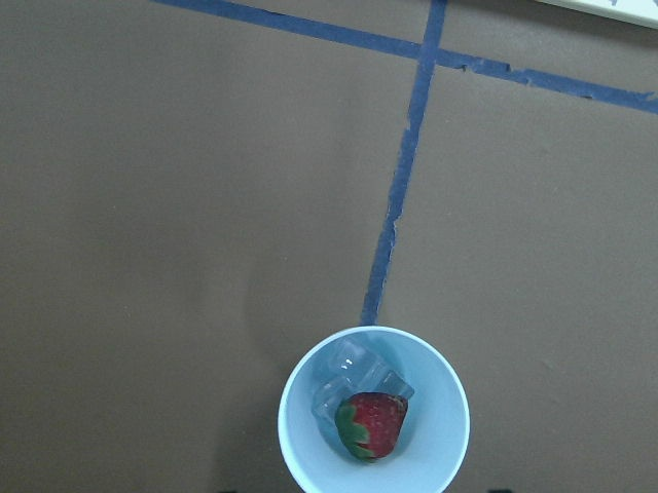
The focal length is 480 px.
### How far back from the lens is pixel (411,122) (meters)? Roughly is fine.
About 0.28 meters

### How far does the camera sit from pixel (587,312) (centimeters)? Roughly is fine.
About 28 centimeters

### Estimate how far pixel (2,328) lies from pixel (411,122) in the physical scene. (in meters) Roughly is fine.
About 0.27 meters

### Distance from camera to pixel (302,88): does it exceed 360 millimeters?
No

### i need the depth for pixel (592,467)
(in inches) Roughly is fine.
About 11 inches

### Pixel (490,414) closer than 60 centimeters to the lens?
Yes

